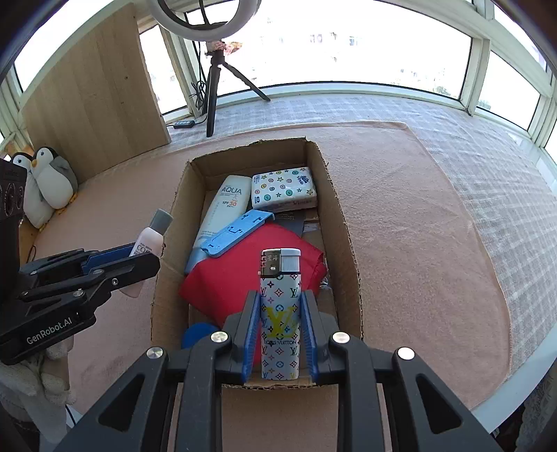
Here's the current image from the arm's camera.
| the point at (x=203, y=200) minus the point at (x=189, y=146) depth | -10 cm |
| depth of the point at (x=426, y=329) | 17 cm |
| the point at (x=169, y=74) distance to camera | 39 cm |
